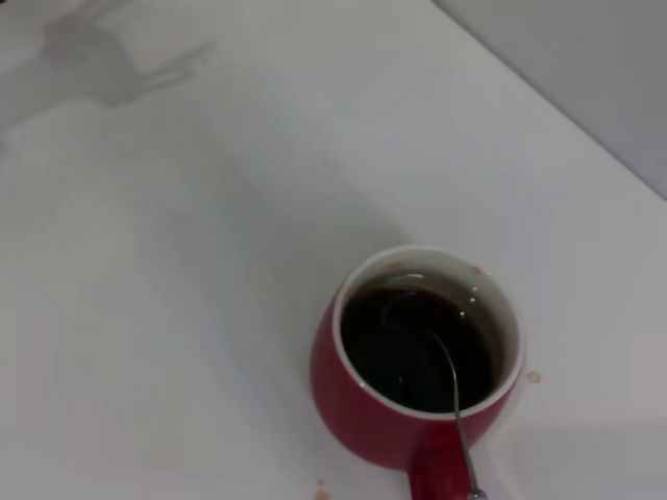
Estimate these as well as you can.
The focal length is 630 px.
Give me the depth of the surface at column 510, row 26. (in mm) 440
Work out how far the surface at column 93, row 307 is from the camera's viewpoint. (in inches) 13.4
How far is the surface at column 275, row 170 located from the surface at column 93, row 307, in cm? 13.5
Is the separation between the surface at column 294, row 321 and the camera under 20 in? Yes
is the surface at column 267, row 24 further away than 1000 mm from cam No
